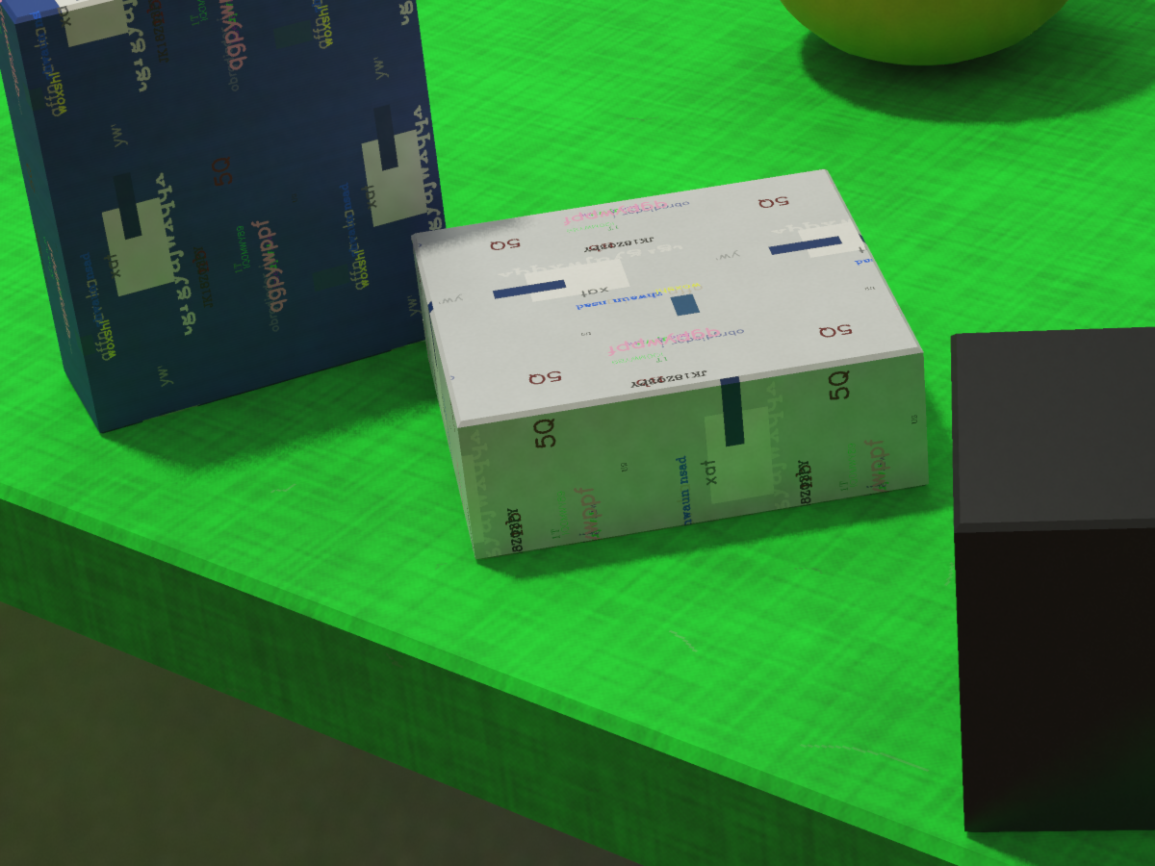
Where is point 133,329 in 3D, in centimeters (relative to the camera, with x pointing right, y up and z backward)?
(-8.4, 2.0, -57.0)

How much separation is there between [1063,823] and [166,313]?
0.688 feet

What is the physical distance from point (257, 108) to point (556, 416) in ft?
0.299

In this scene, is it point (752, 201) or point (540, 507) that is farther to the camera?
point (752, 201)

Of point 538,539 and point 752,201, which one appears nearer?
point 538,539

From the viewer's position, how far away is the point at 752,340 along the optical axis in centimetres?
52.8

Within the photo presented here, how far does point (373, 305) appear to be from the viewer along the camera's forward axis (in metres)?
0.588

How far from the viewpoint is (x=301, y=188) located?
1.870ft

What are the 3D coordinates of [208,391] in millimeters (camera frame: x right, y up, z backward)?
(-71, 8, -582)

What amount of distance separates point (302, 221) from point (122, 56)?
0.050 metres

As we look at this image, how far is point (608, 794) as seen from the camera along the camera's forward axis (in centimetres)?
49.3

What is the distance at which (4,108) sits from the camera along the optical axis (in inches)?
28.06

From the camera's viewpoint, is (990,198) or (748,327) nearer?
(748,327)

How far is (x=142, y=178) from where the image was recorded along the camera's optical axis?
55.6 cm

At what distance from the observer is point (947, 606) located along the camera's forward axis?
0.503 meters

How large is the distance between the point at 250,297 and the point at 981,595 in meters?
0.197

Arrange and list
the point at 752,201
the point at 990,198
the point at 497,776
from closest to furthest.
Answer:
1. the point at 497,776
2. the point at 752,201
3. the point at 990,198

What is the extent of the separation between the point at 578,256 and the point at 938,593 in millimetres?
101

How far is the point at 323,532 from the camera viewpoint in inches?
21.29

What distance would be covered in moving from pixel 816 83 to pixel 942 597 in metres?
0.206

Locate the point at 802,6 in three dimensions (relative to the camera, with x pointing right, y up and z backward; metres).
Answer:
(0.050, 0.094, -0.665)

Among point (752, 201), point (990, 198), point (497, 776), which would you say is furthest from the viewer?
point (990, 198)

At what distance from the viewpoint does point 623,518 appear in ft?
1.731
